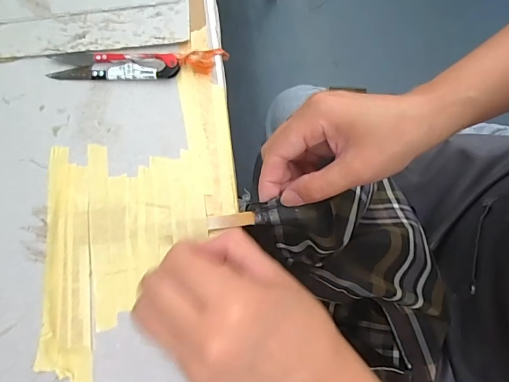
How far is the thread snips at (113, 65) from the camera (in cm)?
30.4
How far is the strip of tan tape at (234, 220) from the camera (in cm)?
27.2
